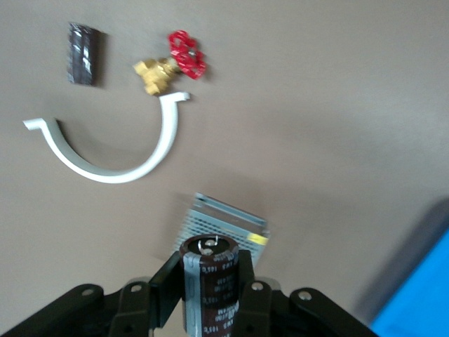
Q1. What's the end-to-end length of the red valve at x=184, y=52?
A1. 49 millimetres

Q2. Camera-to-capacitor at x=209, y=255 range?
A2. 128 millimetres

